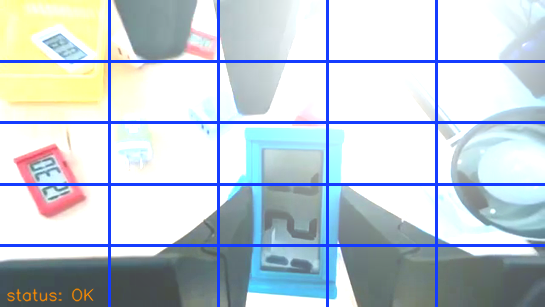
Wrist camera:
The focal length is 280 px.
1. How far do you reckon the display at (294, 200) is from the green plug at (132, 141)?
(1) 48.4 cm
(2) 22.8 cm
(2) 22.8 cm
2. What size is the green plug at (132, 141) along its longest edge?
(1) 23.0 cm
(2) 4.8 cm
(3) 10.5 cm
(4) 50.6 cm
(2) 4.8 cm
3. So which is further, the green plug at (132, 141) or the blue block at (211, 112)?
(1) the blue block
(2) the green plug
(1) the blue block
